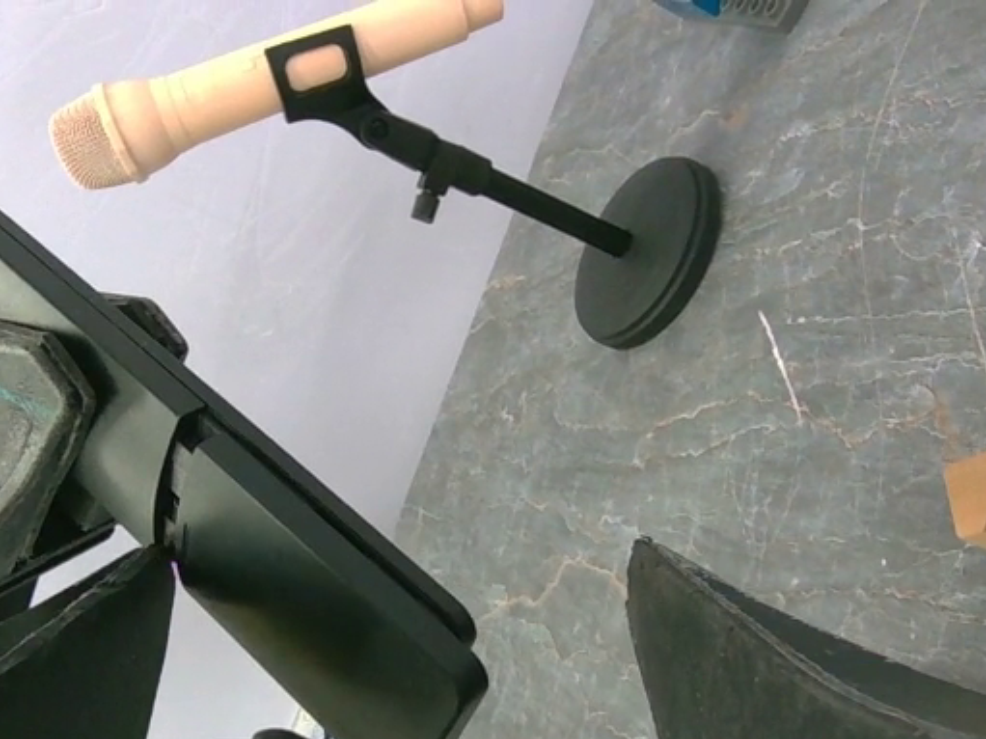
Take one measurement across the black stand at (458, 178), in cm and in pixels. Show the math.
Actual span ≈ 23.4 cm
Opposite edges: (285, 111), (704, 274)
Span in pixels = √((704 − 285)² + (274 − 111)²) = 450 px
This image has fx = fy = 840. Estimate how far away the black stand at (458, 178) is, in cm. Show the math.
Depth = focal length × actual span / span in pixels = 840 × 23.4 / 450 = 43.7 cm
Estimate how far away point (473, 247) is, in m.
0.753
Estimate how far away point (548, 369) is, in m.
0.576
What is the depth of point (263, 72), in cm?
40.4
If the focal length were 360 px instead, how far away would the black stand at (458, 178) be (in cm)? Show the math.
Depth = focal length × actual span / span in pixels = 360 × 23.4 / 450 = 18.7 cm
